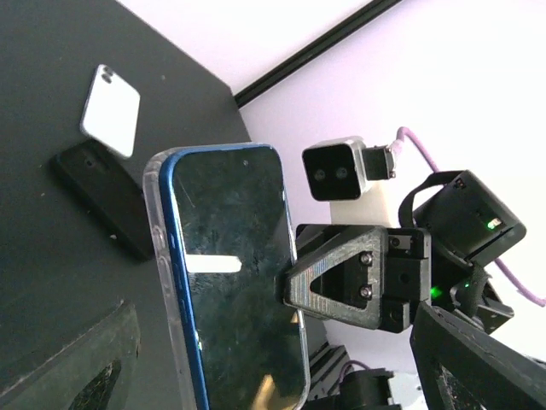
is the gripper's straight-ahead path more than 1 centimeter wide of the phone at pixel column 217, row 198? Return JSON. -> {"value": true}
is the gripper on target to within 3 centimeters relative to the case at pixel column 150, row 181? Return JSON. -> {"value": false}
